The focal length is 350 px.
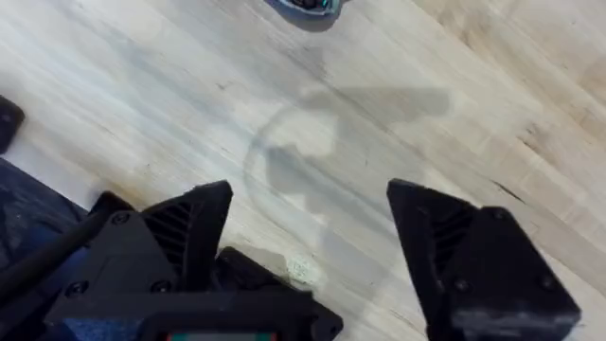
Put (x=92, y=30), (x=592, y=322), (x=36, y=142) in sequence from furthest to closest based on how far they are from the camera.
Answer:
(x=592, y=322) > (x=36, y=142) > (x=92, y=30)

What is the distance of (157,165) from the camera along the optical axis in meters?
0.441

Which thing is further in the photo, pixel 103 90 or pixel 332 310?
pixel 332 310

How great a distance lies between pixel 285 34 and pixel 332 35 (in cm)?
5.6

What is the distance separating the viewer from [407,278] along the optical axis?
47.6 centimetres

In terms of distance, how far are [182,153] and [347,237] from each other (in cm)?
24.0

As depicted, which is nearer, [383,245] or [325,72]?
[325,72]

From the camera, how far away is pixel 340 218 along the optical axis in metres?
0.457

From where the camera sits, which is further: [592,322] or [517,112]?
[592,322]

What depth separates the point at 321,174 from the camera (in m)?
0.444

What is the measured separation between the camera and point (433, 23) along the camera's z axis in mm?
403

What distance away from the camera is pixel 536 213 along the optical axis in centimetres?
45.4

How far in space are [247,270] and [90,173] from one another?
0.238 metres

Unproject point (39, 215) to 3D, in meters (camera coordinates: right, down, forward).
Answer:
(-1.078, 0.201, 1.390)

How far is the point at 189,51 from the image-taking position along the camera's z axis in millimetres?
411

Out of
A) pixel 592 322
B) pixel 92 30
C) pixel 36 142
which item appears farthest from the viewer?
pixel 592 322

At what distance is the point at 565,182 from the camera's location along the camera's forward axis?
0.445 m

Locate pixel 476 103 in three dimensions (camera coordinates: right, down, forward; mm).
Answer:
(208, -76, 423)

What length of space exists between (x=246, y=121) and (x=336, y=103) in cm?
11.3

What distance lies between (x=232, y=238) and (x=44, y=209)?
1332 mm

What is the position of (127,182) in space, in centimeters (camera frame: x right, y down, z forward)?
(-23.2, 2.1, 44.6)

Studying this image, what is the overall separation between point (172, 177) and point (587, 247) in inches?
22.01

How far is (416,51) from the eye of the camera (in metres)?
0.410
